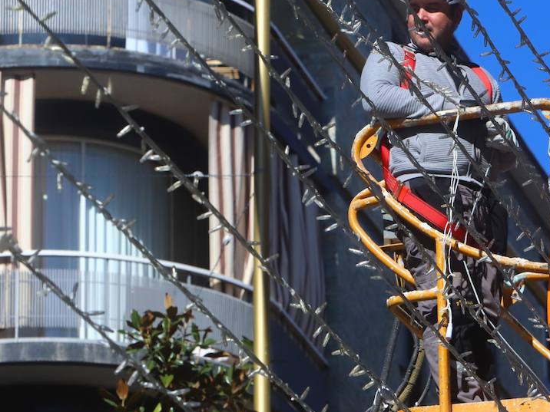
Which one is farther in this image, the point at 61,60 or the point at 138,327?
the point at 61,60

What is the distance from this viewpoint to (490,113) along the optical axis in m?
7.19

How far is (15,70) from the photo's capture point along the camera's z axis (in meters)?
20.3

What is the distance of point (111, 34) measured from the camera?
20.8m

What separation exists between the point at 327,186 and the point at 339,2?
1988mm

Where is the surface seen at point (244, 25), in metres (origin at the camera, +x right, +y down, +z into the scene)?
(-0.32, -1.92, 22.38)

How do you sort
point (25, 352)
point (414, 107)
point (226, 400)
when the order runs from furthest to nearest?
point (25, 352)
point (226, 400)
point (414, 107)

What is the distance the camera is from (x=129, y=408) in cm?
1000

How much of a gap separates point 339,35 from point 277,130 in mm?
10754

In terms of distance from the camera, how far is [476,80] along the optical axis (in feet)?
29.5

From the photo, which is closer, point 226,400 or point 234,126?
point 226,400

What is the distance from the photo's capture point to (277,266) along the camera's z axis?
20.6m

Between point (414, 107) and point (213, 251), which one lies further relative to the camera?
point (213, 251)

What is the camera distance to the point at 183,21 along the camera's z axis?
21321 mm

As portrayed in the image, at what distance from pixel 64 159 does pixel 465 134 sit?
12.1m

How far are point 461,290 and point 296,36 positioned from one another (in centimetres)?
1554

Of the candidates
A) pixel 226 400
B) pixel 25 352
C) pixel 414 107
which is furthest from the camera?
pixel 25 352

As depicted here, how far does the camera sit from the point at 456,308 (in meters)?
8.45

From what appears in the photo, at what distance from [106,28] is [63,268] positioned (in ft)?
8.27

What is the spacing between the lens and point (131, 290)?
1975cm

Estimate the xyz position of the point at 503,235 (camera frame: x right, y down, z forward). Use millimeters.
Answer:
(990, 126, 9128)

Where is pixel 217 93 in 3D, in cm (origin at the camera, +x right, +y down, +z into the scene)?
(-56, -111, 2071)

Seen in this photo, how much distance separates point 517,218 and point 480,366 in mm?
2177
